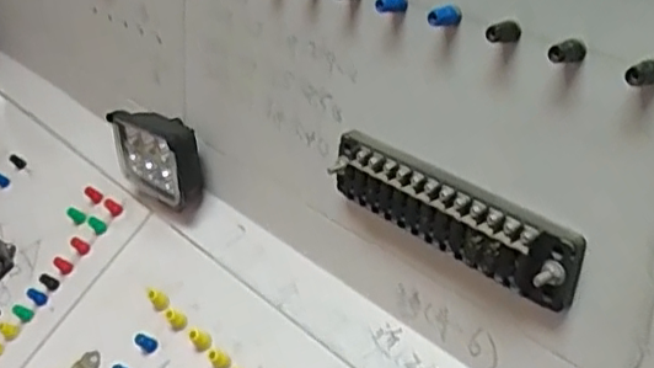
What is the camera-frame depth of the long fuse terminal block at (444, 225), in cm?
48.7
